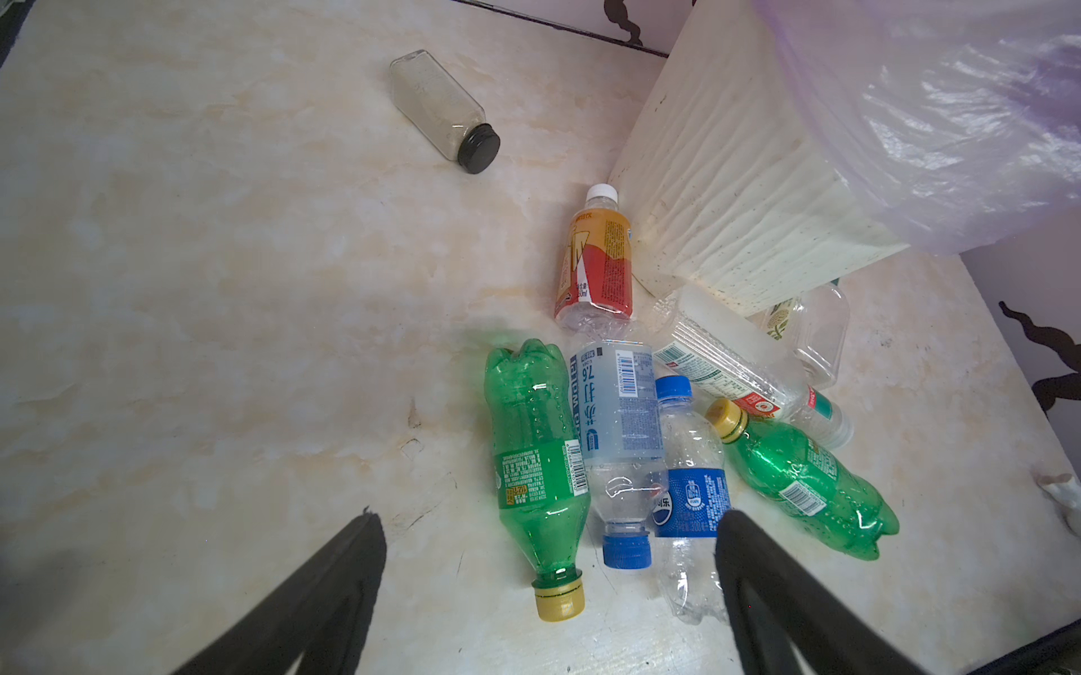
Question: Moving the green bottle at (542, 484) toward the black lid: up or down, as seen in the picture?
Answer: up

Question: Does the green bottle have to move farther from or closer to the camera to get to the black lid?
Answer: farther

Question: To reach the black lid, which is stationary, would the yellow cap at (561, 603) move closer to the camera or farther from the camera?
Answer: farther

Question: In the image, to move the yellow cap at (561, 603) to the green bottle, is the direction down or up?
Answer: up

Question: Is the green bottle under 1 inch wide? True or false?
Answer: false

